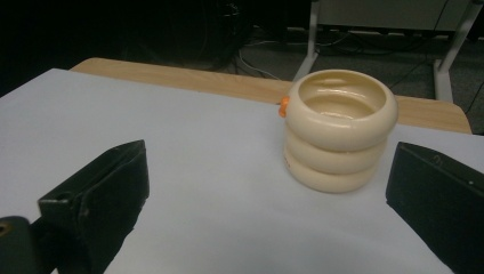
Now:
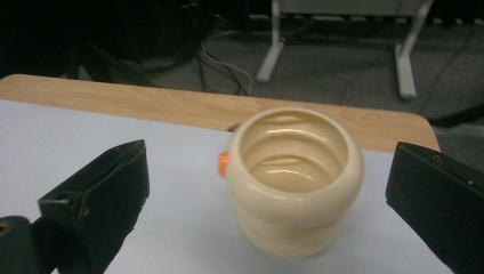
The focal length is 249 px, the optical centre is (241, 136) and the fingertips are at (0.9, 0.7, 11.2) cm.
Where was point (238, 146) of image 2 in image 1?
[297, 92]
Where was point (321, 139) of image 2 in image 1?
[361, 98]
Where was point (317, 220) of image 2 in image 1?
[358, 146]
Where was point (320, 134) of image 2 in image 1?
[360, 92]
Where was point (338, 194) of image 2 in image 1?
[376, 125]
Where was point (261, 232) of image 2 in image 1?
[308, 160]
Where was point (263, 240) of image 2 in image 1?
[308, 171]
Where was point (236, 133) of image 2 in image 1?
[294, 86]
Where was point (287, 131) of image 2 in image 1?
[333, 92]
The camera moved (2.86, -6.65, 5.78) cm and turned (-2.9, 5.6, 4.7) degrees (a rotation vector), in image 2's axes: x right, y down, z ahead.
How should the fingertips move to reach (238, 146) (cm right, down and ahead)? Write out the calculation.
Match in image 1: (297, 92)
Lens distortion: small
Without the rotation = (297, 92) rotated by (2.9, -5.6, -4.7) degrees = (268, 76)
Disparity in y = 76 - 146 = -70 px
Pixels from centre = 76 - 136 = -60 px
Depth = (focal length * move down - pixels from centre * move ahead) / disparity = (249 * (-6.65) - (-60) * 5.78) / (-70) = (-1655.85 - (-346.8)) / (-70) = -1309.05 / (-70) = 18.7 cm
Right of the camera = (x - centre x) * depth / focal length = (238 - 241) * 18.7 / 249 = -0.2 cm
Down from the camera = (y - centre y) * depth / focal length = (146 - 136) * 18.7 / 249 = 0.8 cm
Offset = (right, down, depth) - fingertips = (-0.2, 0.8, 18.7) - (0.9, 0.7, 11.2) = (-1.1, 0.1, 7.5) cm
Between the fingers? no
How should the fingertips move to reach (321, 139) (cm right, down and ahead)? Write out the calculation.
Match in image 1: (361, 98)
Lens distortion: small
Without the rotation = (361, 98) rotated by (2.9, -5.6, -4.7) degrees = (329, 78)
Disparity in y = 78 - 139 = -61 px
Pixels from centre = 78 - 136 = -58 px
Depth = (focal length * move down - pixels from centre * move ahead) / disparity = (249 * (-6.65) - (-58) * 5.78) / (-61) = (-1655.85 - (-335.24)) / (-61) = -1320.61 / (-61) = 21.6 cm
Right of the camera = (x - centre x) * depth / focal length = (321 - 241) * 21.6 / 249 = 6.9 cm
Down from the camera = (y - centre y) * depth / focal length = (139 - 136) * 21.6 / 249 = 0.3 cm
Offset = (right, down, depth) - fingertips = (6.9, 0.3, 21.6) - (0.9, 0.7, 11.2) = (6.0, -0.4, 10.4) cm
Between the fingers? no
